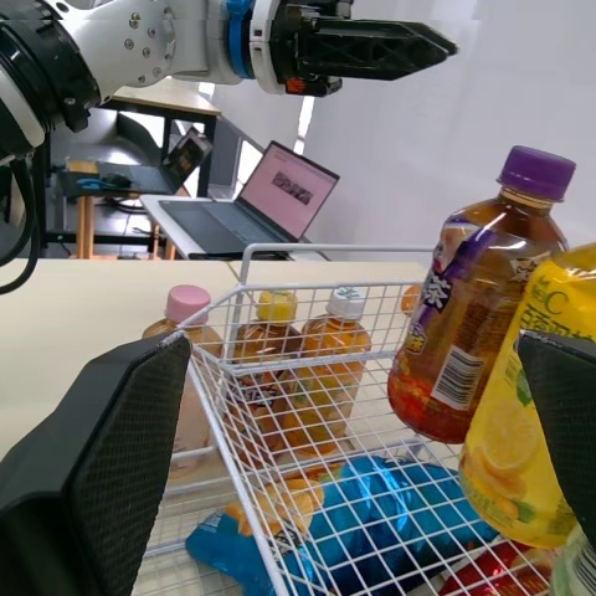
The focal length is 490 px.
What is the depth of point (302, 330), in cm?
38.4
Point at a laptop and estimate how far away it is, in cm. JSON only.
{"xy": [288, 186], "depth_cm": 126.9}
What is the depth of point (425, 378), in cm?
26.1
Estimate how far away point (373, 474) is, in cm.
29.3
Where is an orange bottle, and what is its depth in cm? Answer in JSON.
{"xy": [186, 301], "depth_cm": 33.4}
